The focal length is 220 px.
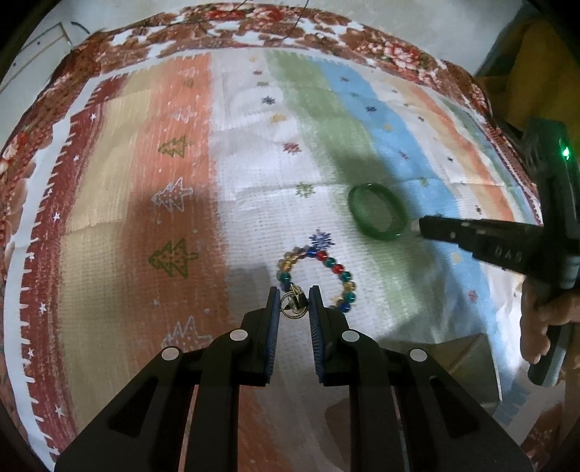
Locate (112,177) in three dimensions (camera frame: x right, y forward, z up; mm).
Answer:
(-203, 181, 70)

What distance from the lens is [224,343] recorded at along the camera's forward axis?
7.2 centimetres

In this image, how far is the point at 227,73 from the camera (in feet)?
0.990

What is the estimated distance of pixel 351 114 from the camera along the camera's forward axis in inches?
12.48

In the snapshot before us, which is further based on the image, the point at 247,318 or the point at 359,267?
the point at 359,267

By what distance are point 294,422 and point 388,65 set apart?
0.918m

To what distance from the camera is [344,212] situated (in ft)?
0.743

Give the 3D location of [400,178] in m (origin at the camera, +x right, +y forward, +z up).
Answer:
(0.147, 0.275, 0.084)

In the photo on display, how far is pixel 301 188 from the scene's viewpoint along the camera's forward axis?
22.6 centimetres

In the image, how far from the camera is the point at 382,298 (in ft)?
0.638

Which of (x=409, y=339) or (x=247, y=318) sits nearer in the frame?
(x=247, y=318)

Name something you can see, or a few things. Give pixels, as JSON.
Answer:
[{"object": "small gold ring", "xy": [293, 313]}]

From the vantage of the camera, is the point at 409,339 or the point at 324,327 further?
the point at 409,339

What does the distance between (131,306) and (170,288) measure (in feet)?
0.132

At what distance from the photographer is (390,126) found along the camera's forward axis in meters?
0.331

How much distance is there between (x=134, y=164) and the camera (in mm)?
194

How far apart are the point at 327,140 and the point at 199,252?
211mm

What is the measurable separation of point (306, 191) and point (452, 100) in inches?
36.93
